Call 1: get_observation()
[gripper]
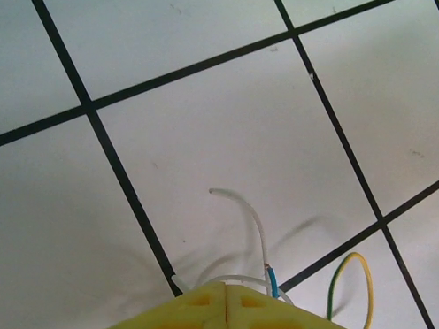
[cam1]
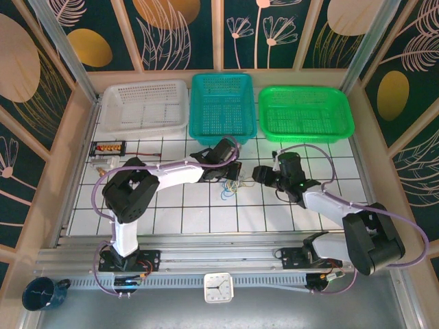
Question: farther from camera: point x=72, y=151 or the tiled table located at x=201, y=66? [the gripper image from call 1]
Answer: Farther: the tiled table located at x=201, y=66

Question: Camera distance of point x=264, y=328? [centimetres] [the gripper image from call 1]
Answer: Depth: 7.0 cm.

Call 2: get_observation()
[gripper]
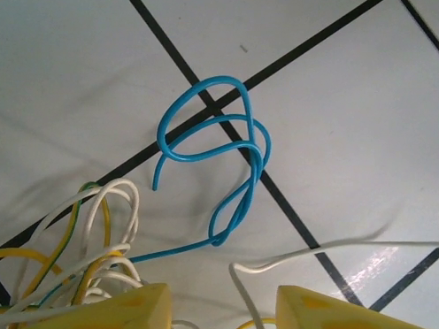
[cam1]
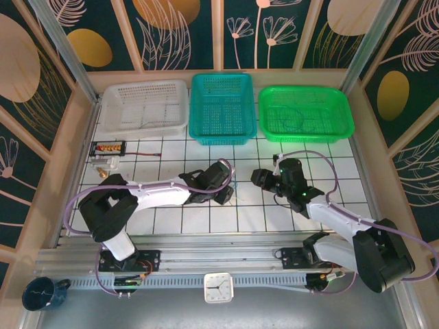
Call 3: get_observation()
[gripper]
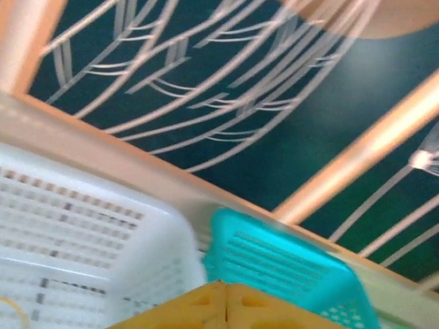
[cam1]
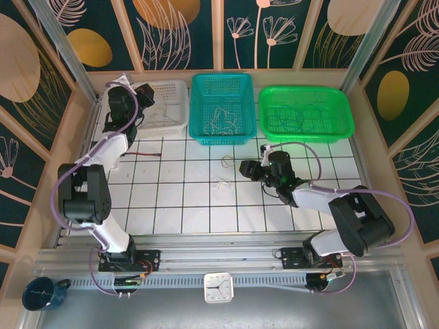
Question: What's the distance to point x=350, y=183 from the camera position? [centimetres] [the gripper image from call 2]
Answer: 14.1 cm from the camera.

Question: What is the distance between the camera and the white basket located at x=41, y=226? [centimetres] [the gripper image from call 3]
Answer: About 31.7 cm.

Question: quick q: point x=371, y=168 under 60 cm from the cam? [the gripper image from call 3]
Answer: yes

